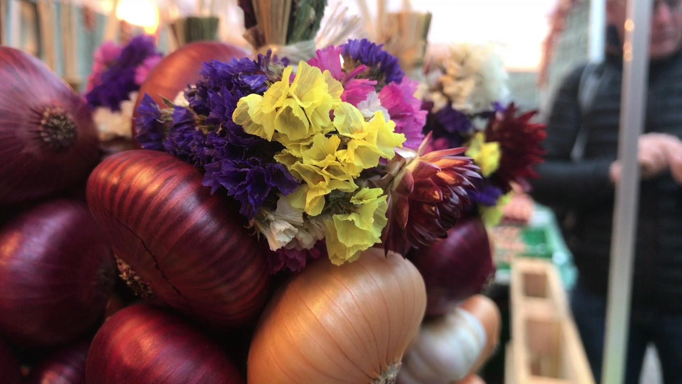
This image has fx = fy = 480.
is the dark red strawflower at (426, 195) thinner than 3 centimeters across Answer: nope
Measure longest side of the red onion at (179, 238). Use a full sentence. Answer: A ruler laid along the red onion at (179, 238) would read about 7.4 centimeters.
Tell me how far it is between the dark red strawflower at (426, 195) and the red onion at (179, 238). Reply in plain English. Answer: Straight-line distance, the dark red strawflower at (426, 195) to the red onion at (179, 238): 8.4 centimeters.
